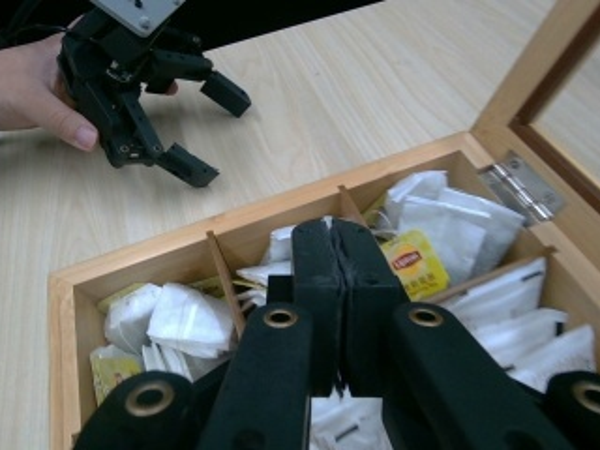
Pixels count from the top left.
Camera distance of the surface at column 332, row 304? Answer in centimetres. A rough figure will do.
Roughly 8 cm.
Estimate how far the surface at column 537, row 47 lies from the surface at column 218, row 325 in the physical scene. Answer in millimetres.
Straight line: 194 mm.
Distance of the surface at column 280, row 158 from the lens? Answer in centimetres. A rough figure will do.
Estimated at 33 cm.
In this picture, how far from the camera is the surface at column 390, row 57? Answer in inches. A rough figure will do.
The camera is 15 in from the surface at column 390, row 57.
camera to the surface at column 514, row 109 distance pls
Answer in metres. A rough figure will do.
About 0.20 m from the camera.
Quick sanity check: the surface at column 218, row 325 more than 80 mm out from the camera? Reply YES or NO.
YES
